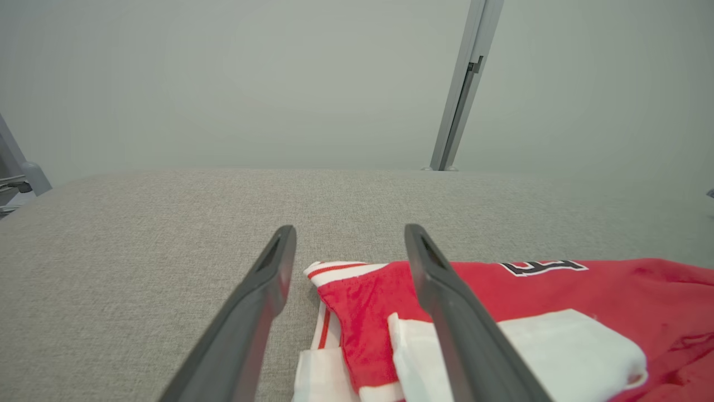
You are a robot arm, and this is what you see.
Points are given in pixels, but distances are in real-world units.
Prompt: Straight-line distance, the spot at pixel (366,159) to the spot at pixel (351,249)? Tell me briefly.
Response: Looks like 0.488m.

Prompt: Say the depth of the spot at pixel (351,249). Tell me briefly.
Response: About 0.237m from the camera.

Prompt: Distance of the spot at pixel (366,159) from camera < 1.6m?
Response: Yes

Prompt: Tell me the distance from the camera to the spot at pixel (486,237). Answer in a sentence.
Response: The camera is 0.266m from the spot at pixel (486,237).

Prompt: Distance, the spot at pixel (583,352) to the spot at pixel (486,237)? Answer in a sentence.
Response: I'd say 0.140m.

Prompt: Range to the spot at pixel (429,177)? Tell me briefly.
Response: Around 0.390m.

